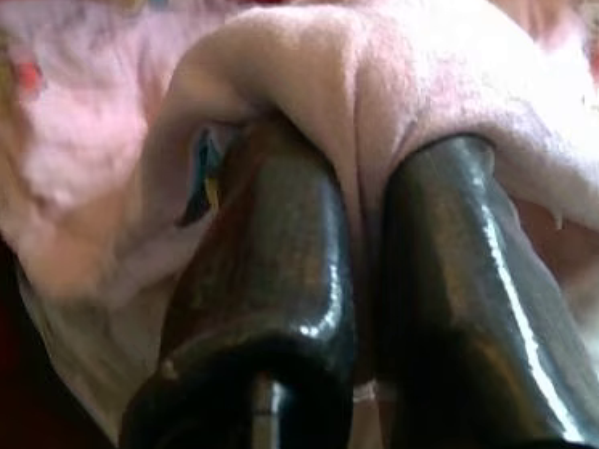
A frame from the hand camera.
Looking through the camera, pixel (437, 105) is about 7 cm away.
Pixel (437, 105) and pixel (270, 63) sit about 2 cm from each other.
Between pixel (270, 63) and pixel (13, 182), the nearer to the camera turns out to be pixel (270, 63).
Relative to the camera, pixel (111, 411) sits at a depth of 70 cm.
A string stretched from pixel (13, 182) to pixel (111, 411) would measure 27 cm.
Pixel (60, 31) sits 74 cm from the camera.
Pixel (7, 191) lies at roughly 67 cm from the camera.
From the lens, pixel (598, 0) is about 117 cm away.
